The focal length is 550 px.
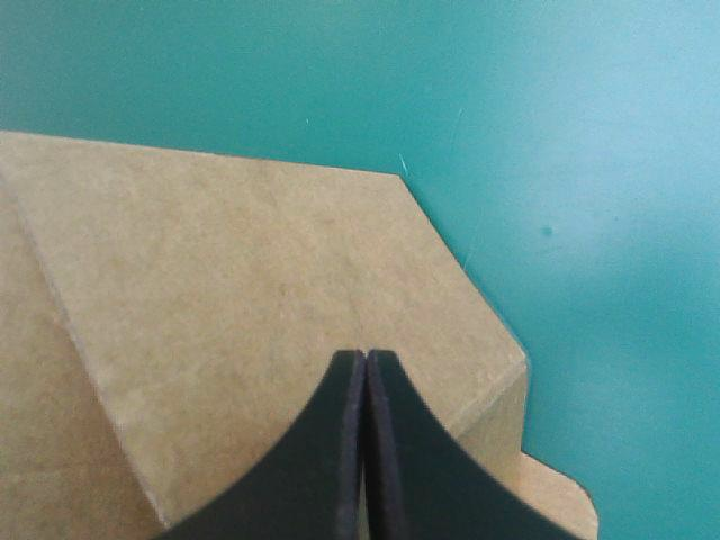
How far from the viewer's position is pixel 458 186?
25.8 centimetres

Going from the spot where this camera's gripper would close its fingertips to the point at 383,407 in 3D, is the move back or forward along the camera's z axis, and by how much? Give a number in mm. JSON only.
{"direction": "back", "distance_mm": 30}

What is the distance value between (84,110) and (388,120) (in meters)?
0.242

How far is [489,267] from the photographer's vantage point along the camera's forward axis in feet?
0.825

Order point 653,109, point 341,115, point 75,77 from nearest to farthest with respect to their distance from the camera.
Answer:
point 653,109, point 341,115, point 75,77

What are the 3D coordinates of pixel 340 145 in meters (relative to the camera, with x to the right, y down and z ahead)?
(-0.010, -0.051, 0.290)

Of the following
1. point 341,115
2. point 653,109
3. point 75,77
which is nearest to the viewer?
point 653,109

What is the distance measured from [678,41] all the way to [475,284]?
4.89 inches

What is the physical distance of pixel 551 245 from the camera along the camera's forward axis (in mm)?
238

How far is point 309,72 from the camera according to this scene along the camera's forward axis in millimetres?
298

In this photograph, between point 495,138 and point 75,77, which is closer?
point 495,138

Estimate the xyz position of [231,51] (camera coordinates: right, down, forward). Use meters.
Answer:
(-0.074, -0.112, 0.325)

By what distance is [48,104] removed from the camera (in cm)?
41.6

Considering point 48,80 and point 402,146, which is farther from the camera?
point 48,80

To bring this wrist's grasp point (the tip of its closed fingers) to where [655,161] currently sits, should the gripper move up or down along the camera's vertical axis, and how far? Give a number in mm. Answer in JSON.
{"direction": "up", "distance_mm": 64}

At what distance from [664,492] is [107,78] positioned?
1.289ft

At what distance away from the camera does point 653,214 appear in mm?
218

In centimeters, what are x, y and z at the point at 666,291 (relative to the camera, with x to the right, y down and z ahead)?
(11.8, 1.8, 21.5)

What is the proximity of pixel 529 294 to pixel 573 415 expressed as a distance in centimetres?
5.3

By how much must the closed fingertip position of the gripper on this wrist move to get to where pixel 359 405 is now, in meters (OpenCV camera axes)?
(-0.001, -0.005, -0.028)

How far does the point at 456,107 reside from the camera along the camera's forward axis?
257 millimetres

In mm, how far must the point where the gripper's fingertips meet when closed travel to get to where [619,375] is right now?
146

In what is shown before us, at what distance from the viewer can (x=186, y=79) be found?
34.4cm

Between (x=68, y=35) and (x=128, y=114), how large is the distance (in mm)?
88

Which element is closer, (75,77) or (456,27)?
(456,27)

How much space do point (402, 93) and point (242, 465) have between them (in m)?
0.202

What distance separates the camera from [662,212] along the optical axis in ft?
0.709
